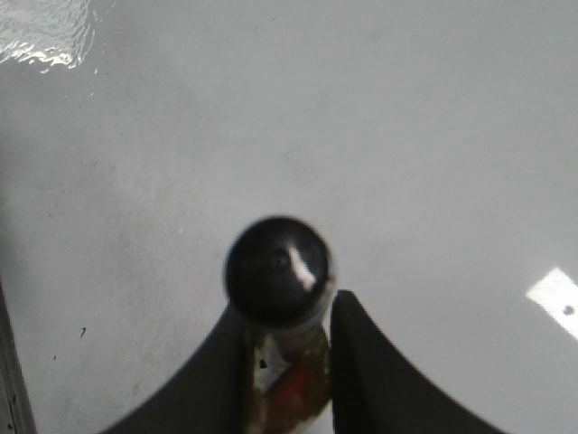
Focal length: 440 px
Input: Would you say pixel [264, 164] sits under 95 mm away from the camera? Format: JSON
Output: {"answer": false}
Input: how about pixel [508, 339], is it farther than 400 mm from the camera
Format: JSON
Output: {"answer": false}
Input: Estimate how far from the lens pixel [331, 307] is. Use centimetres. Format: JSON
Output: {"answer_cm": 11.0}
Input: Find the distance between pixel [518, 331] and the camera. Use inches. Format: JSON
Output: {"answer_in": 6.7}
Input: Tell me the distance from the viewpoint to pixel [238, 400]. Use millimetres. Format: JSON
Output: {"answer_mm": 87}
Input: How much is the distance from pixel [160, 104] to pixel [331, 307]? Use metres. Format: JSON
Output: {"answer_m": 0.202}
